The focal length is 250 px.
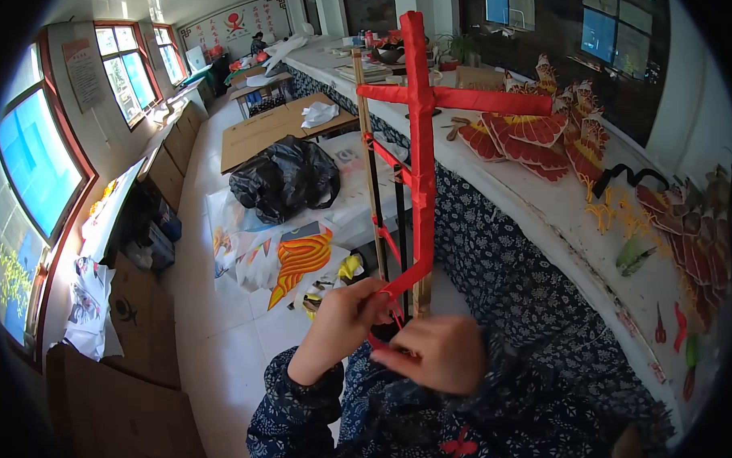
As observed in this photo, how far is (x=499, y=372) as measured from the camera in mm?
189

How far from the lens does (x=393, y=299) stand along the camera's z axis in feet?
1.037

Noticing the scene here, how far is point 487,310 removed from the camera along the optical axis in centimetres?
91.5

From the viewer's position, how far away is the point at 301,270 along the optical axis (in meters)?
0.926

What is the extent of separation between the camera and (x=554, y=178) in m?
0.599

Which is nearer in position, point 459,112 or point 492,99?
point 492,99

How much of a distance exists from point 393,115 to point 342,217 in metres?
0.487

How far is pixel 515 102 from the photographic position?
0.168 m

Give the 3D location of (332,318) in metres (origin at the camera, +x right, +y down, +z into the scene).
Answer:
(-0.036, 0.096, 0.256)

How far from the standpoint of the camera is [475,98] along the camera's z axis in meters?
0.179

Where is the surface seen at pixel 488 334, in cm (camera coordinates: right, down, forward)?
(13.6, 11.8, 23.6)

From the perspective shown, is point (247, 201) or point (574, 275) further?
point (247, 201)

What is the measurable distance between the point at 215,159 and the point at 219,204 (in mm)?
3361

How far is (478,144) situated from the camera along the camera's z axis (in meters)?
0.701

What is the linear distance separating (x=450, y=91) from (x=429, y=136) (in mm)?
49

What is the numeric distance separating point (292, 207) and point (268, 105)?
1.955 m

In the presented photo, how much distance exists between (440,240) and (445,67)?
3.871 feet

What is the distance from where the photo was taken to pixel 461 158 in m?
0.746

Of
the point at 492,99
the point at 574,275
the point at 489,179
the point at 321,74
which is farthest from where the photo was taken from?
the point at 321,74

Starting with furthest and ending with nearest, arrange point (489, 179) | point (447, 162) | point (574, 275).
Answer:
1. point (447, 162)
2. point (489, 179)
3. point (574, 275)

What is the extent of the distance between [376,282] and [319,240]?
61.9 centimetres

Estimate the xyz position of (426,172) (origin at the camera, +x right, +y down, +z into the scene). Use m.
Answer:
(0.061, -0.057, 0.241)

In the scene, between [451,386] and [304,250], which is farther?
[304,250]
